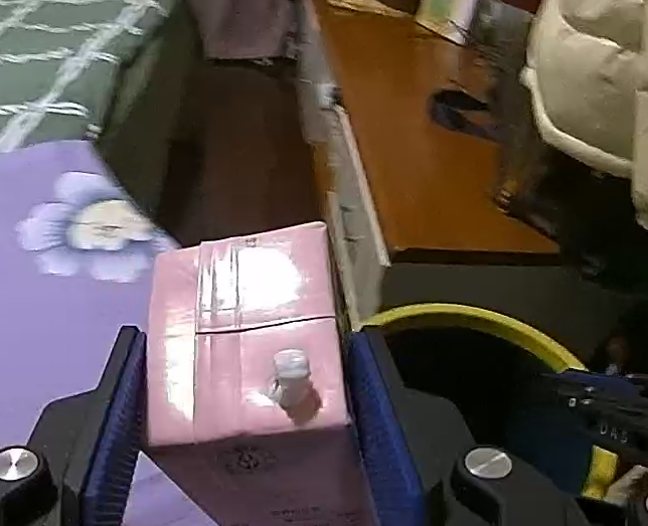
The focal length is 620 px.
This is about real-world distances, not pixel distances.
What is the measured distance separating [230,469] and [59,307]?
329 mm

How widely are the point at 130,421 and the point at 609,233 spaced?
0.645 metres

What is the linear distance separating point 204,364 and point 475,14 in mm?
1715

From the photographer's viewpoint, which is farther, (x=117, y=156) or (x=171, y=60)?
(x=171, y=60)

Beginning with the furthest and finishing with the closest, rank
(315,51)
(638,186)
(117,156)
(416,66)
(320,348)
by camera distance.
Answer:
(315,51) → (416,66) → (117,156) → (638,186) → (320,348)

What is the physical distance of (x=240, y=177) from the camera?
2.139 metres

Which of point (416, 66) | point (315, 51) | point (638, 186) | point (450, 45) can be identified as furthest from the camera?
point (315, 51)

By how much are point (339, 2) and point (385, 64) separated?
0.571 m

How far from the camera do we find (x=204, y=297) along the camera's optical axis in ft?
0.414

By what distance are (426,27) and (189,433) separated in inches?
71.78

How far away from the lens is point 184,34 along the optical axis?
1.952 meters

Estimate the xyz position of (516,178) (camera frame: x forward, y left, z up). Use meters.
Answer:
(0.883, -0.288, 0.119)

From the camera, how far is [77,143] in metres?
0.546

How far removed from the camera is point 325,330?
0.117m

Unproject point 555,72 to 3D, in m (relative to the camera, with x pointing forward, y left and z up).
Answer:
(0.587, -0.244, 0.188)

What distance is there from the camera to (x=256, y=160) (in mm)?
2242

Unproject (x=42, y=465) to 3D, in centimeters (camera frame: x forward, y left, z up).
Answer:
(7.5, 3.7, -2.9)

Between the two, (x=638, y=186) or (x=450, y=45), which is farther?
(x=450, y=45)

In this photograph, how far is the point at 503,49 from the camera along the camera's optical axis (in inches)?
63.91

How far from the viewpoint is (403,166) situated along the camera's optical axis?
3.312 ft

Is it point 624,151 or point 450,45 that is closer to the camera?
point 624,151

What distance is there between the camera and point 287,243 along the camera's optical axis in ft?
0.434

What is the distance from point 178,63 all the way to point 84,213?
4.931 feet
